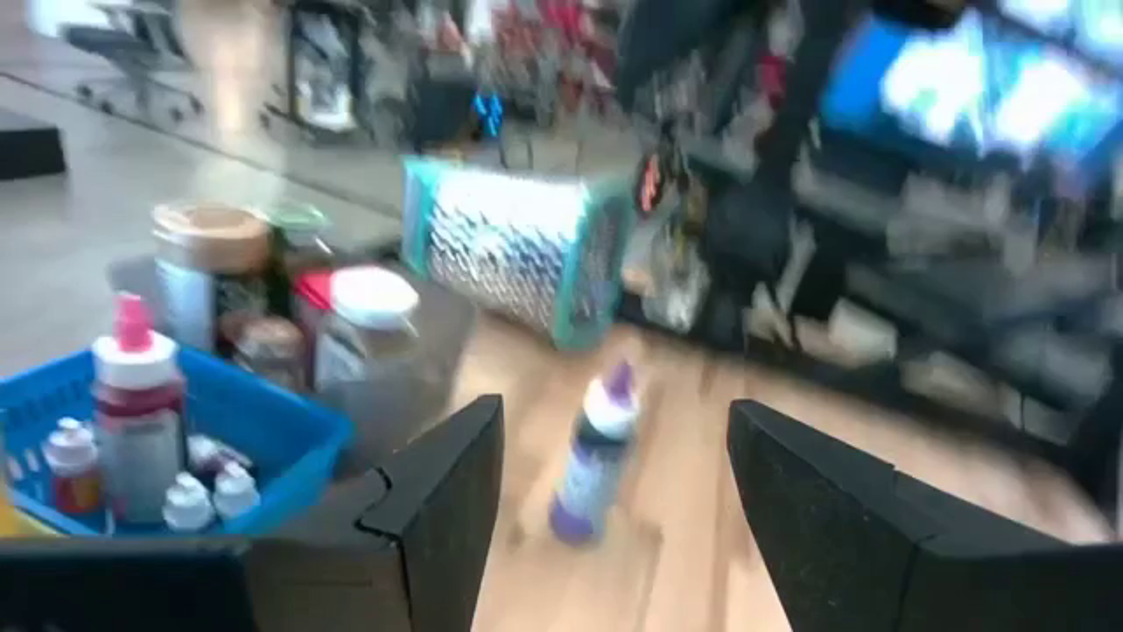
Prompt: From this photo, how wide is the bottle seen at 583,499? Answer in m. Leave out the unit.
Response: 0.030

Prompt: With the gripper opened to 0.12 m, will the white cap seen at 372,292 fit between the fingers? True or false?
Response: true

